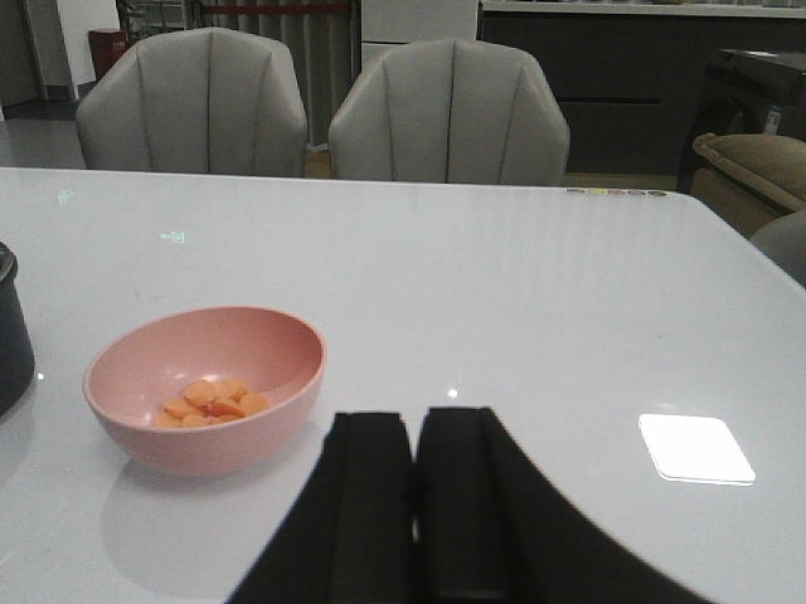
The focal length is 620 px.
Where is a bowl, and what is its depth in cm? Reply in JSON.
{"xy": [265, 346], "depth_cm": 42.1}
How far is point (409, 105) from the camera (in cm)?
128.5
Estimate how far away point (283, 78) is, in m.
1.293
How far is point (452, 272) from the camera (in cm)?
62.5
